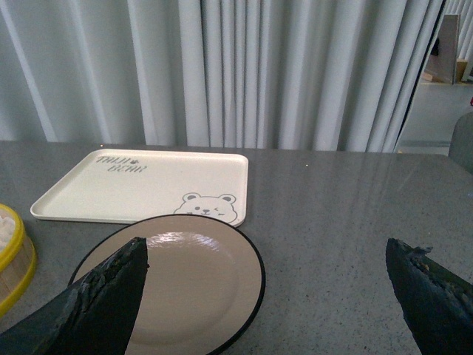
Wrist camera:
Move the end effector until it points at the plate at column 200, row 281 — how far in each direction, sideways and vertical?
=> Left by 5.4 cm and down by 22.6 cm.
Along the direction of approach, how far does the plate at column 200, row 281 lie ahead of the tips?
=> Approx. 18.2 cm.
